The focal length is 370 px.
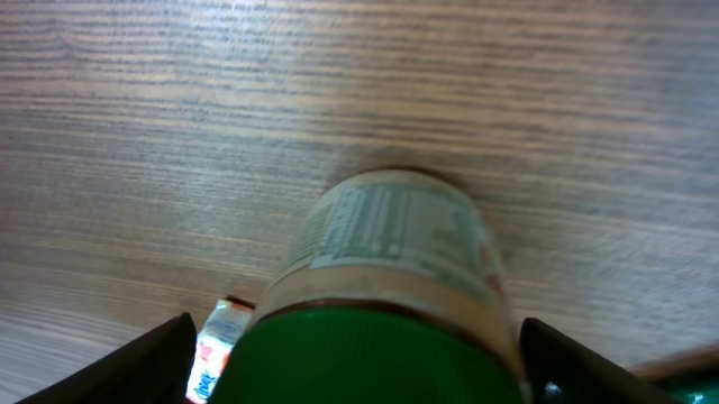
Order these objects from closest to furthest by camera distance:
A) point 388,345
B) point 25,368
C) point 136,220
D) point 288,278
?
point 388,345, point 288,278, point 136,220, point 25,368

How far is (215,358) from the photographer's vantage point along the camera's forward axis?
0.152 m

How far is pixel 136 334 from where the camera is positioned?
0.657 feet

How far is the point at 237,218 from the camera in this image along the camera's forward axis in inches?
5.64

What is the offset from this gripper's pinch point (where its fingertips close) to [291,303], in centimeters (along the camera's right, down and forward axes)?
(-1.3, -1.4, -1.9)

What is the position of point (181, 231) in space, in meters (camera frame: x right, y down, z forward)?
(-0.074, 0.013, 0.153)

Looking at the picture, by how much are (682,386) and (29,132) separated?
0.893 ft

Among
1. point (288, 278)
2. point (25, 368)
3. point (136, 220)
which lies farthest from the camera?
point (25, 368)

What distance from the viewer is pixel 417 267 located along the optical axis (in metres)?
0.079

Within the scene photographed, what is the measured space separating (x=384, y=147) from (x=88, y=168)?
12.1 centimetres

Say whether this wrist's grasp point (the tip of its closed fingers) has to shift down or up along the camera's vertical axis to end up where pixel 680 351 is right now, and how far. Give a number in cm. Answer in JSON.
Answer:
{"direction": "down", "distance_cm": 2.1}

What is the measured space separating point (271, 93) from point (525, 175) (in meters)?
0.083

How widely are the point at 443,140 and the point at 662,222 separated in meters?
0.072

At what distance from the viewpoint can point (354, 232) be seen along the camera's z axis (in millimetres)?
92

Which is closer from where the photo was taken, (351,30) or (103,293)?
(351,30)

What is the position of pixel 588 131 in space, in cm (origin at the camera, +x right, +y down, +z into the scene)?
(6.6, -2.0, 10.2)

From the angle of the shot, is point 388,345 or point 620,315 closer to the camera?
point 388,345

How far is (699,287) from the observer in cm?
12.0

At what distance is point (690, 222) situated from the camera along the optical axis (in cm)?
11.0

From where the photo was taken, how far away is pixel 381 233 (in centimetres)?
8.9

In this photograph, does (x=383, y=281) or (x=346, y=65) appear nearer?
(x=383, y=281)

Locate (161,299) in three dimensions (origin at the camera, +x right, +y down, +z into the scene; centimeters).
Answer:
(-9.6, 4.9, 17.9)

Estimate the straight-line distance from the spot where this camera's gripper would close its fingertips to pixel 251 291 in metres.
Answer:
0.083

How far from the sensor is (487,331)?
74 mm

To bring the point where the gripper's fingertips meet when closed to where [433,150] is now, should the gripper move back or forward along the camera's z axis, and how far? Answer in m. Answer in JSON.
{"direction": "forward", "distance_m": 0.019}

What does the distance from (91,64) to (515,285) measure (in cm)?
16.7

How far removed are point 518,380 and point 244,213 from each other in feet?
0.351
